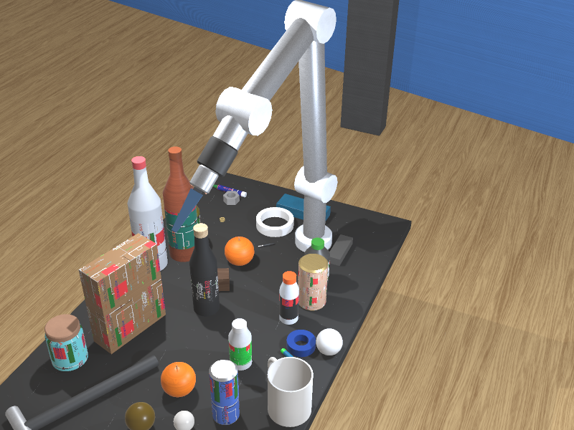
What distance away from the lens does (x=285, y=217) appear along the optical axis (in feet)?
6.265

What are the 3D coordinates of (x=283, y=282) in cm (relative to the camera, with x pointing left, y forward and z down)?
(0.7, 154.2, 14.5)

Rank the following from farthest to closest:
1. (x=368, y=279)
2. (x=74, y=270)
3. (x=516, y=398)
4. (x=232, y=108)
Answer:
(x=74, y=270)
(x=516, y=398)
(x=368, y=279)
(x=232, y=108)

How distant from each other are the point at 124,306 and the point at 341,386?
1040 millimetres

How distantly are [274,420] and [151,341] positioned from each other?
0.343 meters

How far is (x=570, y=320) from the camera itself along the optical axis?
2.572m

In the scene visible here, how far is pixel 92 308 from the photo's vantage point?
1473 mm

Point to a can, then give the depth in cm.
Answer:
[313, 282], 157.9 cm

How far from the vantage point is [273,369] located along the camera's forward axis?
4.524ft

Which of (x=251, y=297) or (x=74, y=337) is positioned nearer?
(x=74, y=337)

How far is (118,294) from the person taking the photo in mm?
1463

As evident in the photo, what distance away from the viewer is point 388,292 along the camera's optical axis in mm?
2684

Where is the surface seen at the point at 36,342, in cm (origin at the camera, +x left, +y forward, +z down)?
(86.1, 245.9, 43.9)

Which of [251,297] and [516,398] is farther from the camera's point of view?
[516,398]

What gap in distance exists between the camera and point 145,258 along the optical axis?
148.6cm

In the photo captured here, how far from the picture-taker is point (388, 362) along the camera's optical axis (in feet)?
7.886

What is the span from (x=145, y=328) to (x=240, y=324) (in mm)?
261

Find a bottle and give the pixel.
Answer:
(173, 206)

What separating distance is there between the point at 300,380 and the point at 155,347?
0.339 metres
